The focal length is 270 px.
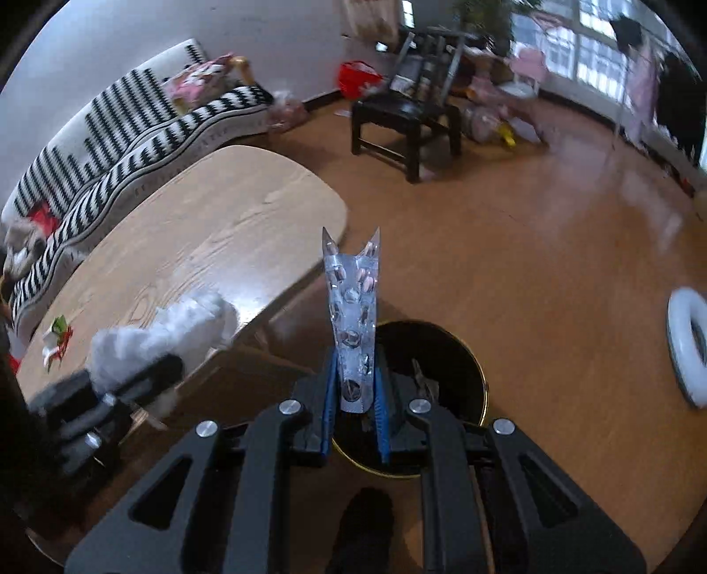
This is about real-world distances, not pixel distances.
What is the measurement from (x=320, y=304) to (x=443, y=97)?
935 millimetres

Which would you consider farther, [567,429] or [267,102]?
[267,102]

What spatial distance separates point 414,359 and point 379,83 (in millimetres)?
2111

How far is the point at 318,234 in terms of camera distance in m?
0.286

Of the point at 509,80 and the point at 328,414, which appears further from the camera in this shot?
the point at 509,80

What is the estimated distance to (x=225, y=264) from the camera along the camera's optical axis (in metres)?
0.287

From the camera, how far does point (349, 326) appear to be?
0.373 feet

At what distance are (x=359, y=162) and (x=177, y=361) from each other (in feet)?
4.051

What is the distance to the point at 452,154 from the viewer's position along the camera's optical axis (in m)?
1.106

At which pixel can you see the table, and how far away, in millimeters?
(212, 220), 348 millimeters

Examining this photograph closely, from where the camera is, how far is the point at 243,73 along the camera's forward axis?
80.0 cm

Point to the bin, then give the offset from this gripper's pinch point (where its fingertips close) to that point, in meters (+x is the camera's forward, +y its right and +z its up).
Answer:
[446,353], offset (0.288, 0.149, -0.069)

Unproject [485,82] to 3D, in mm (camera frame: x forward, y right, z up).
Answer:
(911, 633, 1001)

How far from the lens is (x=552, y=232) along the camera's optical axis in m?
0.781

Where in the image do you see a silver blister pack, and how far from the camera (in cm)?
(353, 304), 11.4 cm

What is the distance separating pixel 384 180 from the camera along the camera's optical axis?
105.7 centimetres

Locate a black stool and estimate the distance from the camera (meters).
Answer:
(407, 118), 0.848 meters

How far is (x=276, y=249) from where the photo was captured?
28.5 centimetres

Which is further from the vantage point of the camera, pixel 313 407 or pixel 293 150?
pixel 293 150

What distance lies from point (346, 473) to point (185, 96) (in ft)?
4.967

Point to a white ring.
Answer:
(684,345)

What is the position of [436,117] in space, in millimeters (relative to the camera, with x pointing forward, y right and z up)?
(877, 322, 677)

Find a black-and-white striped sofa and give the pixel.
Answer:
(132,132)
